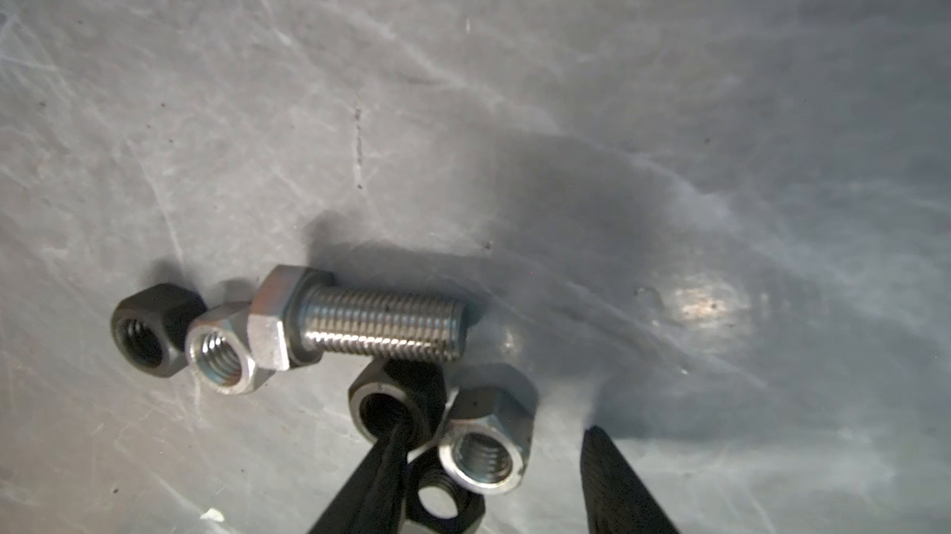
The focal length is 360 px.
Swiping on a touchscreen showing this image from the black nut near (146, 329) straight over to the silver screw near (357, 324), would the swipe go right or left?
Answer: right
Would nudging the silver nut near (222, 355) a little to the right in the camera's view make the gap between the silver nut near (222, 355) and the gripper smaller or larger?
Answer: smaller
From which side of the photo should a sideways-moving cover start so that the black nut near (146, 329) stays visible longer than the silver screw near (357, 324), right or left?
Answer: right
